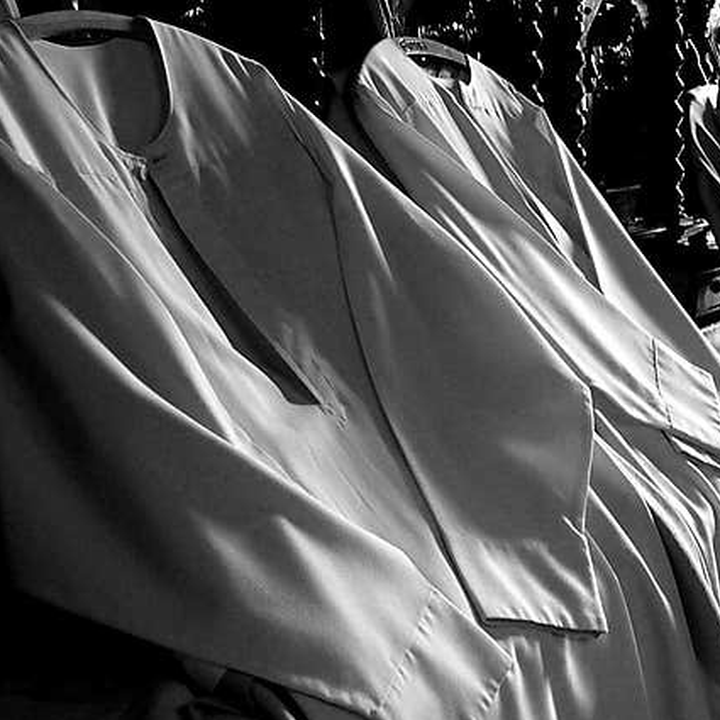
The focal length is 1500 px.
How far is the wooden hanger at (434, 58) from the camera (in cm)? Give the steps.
Endpoints: (400, 47), (471, 71)
Actual size ≈ 11.5 cm
Size in the image = √((471 - 400)² + (71 - 47)²) = 75 px
Depth = focal length · actual size / size in the image = 1500 · 11.5 / 75 = 230.0 cm
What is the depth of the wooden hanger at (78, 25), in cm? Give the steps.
Endpoints: (11, 24), (144, 24)
Actual size ≈ 14.6 cm
Size in the image = 144 - 11 = 133 px
Depth = focal length · actual size / size in the image = 1500 · 14.6 / 133 = 164.7 cm
